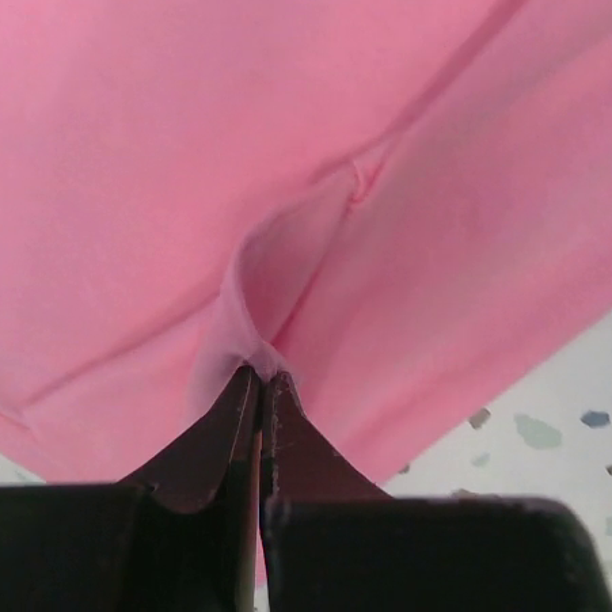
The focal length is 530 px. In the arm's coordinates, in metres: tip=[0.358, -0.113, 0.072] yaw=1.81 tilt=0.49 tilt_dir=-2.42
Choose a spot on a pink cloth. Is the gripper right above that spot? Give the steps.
Pink cloth: pixel (380, 178)
Spot straight below the gripper: (305, 299)
Gap right in the image ≈ 0.024 m
Gap up in the image ≈ 0.046 m
Image right, in the arm's axes = (cos(yaw), sin(yaw)) = (cos(1.81), sin(1.81)) = (-0.237, 0.972)
Image up, in the arm's axes = (-sin(yaw), cos(yaw)) = (-0.972, -0.237)
Move = gap right × image right + gap up × image up = 0.024 × (-0.237, 0.972) + 0.046 × (-0.972, -0.237) = (-0.050, 0.012) m
Target = tip + move = (0.358, -0.113) + (-0.050, 0.012) = (0.308, -0.101) m
Distance to move = √((-0.050)² + 0.012²) = 0.051 m
Lined up (within 0.02 m)? 0.051 ≥ 0.02, so no
